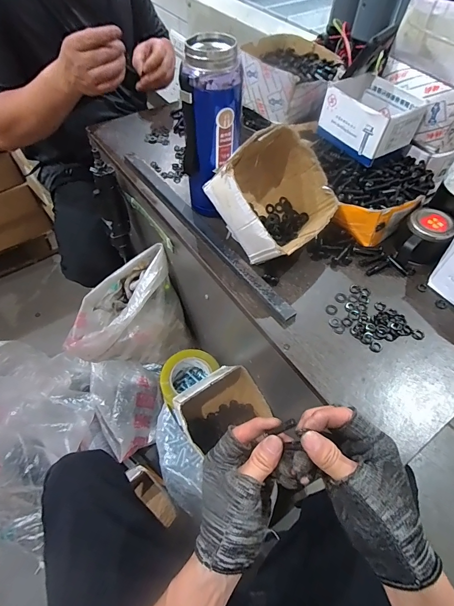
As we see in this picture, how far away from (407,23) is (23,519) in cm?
115.6

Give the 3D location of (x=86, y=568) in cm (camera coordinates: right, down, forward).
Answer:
(-19.3, 36.5, 46.1)

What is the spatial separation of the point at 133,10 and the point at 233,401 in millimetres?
975

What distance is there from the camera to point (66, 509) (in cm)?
49.2

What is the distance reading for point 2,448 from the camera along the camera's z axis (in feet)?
2.270

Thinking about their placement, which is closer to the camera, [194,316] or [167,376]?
[167,376]

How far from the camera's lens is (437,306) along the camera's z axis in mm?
446

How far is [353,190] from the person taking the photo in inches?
18.46

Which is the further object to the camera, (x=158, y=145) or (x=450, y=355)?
(x=158, y=145)

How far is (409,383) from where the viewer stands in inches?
15.07

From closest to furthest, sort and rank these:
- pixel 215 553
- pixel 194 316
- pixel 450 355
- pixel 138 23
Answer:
pixel 215 553
pixel 450 355
pixel 194 316
pixel 138 23

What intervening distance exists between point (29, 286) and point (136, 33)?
2.891 ft

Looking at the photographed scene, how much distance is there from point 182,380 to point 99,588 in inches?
13.13

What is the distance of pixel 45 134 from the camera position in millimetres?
752

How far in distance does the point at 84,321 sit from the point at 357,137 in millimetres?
605

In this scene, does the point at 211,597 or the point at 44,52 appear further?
the point at 44,52

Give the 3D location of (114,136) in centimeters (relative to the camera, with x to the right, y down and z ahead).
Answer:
(-23.1, -34.2, 68.8)

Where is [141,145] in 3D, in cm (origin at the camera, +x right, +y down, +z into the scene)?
(-17.1, -31.5, 67.0)

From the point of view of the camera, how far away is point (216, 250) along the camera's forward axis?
1.602ft

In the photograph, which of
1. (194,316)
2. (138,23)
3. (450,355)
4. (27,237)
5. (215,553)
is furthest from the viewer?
(27,237)

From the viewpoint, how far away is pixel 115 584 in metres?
0.464

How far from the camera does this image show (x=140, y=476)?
0.857 metres

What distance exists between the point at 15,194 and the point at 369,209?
3.529 ft
